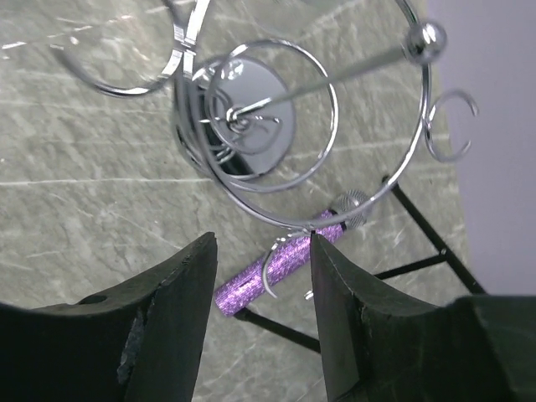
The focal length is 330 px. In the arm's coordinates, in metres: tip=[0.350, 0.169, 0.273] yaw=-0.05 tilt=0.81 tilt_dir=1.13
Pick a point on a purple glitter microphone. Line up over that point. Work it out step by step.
Purple glitter microphone: at (244, 288)
Where the gripper would land: (190, 184)
Offset right in the image ≈ 0.056 m
Offset up in the image ≈ -0.126 m
Image right, in the arm's axes = (cos(yaw), sin(yaw)) = (cos(-0.05), sin(-0.05)) = (0.999, -0.050)
Image up, in the arm's axes = (-sin(yaw), cos(yaw)) = (0.050, 0.999)
Move = offset right · image right + offset up · image up = 0.056 · (0.999, -0.050) + (-0.126) · (0.050, 0.999) = (0.050, -0.129) m
New position = tip + move = (0.350, 0.169) + (0.050, -0.129) = (0.400, 0.040) m
Length of the move = √(0.050² + (-0.129)²) = 0.138 m
Already lined up (within 0.02 m)? 0.138 ≥ 0.02, so no
